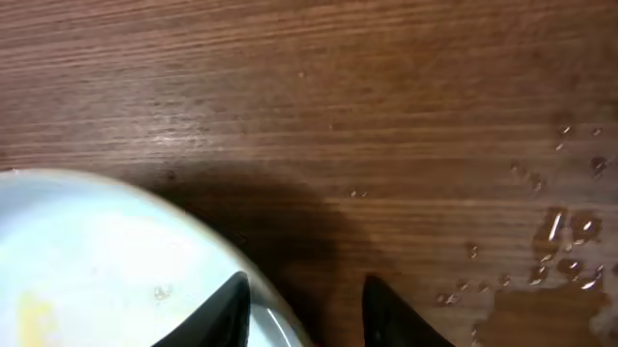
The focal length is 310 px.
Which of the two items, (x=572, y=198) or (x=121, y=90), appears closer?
(x=572, y=198)

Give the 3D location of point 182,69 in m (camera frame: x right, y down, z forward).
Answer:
(-0.048, -0.040, 0.121)

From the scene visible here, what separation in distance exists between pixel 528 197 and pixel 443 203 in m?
0.027

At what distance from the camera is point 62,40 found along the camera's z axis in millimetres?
129

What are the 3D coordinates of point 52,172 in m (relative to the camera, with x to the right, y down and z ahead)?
(-0.099, 0.000, 0.121)

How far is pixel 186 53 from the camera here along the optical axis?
0.120 meters

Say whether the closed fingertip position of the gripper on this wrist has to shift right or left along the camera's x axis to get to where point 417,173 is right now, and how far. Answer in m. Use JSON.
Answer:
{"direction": "right", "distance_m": 0.039}

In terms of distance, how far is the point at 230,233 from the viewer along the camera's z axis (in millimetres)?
126

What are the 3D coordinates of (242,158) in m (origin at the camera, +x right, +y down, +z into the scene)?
(-0.024, -0.005, 0.120)

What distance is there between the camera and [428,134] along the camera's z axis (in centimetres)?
10.8

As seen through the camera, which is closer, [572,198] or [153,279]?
[572,198]

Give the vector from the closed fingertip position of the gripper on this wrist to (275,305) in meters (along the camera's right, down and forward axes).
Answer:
(-0.010, 0.009, 0.009)

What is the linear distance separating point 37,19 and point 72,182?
0.238ft

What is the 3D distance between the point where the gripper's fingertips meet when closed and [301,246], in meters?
0.025

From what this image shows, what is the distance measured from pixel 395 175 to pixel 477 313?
0.057 meters

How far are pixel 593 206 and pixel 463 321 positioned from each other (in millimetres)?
57

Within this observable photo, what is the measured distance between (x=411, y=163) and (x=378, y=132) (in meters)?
0.016

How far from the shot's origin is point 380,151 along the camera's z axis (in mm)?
111

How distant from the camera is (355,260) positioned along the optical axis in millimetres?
116

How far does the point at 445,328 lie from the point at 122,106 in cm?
15.1

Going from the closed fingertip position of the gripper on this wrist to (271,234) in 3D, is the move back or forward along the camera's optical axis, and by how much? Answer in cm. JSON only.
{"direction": "forward", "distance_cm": 2.5}

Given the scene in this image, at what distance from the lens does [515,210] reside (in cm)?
10.5

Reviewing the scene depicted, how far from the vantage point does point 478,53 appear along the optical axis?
0.340 feet

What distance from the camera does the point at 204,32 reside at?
11.9 cm
